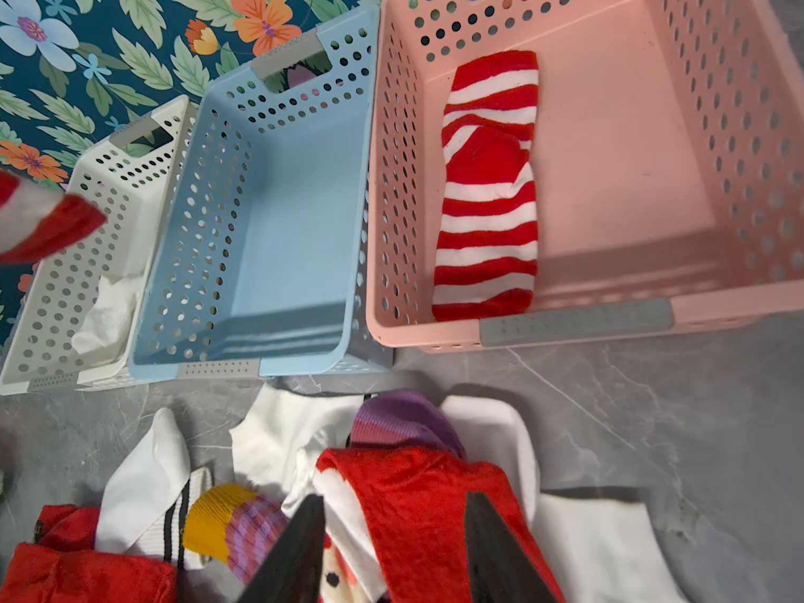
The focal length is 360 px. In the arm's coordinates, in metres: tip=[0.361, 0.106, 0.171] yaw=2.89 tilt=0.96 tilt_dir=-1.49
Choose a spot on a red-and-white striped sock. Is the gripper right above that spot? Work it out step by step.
Red-and-white striped sock: pixel (486, 259)
Spot straight below the gripper: (493, 495)
Offset right in the image ≈ 0.016 m
Offset up in the image ≈ 0.147 m
Image right, in the arm's axes = (cos(yaw), sin(yaw)) = (cos(2.89), sin(2.89)) = (-0.969, 0.249)
Image up, in the arm's axes = (-sin(yaw), cos(yaw)) = (-0.249, -0.969)
Move = offset right · image right + offset up · image up = 0.016 · (-0.969, 0.249) + 0.147 · (-0.249, -0.969) = (-0.052, -0.138) m
New position = tip + move = (0.361, 0.106) + (-0.052, -0.138) = (0.309, -0.032) m
Distance to move = √((-0.052)² + (-0.138)²) = 0.147 m
Lined up (within 0.02 m)? 0.147 ≥ 0.02, so no
